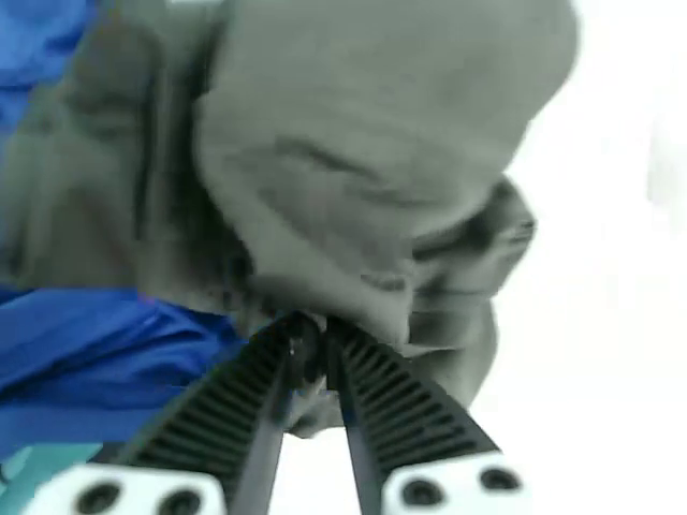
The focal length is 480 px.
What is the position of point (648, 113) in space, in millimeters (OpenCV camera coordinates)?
(101, -48, 161)

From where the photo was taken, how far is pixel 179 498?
0.071m

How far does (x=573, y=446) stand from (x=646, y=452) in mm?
29

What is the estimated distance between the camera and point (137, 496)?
0.069 m

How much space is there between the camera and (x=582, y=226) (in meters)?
0.172

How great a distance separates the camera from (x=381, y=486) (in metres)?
0.075

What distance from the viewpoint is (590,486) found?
0.655ft

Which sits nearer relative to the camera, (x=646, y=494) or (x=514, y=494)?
(x=514, y=494)

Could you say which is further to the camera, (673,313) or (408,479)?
(673,313)

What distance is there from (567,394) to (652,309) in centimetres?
4.4

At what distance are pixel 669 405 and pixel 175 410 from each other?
0.616 feet

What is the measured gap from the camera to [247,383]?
0.327ft

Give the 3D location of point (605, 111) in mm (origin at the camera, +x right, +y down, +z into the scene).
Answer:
(87, -48, 161)

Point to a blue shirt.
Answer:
[98, 343]

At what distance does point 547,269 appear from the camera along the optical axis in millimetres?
177

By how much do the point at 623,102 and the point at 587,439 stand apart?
12.8 centimetres

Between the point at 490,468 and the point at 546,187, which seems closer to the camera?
the point at 490,468

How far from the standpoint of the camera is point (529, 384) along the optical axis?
0.189m
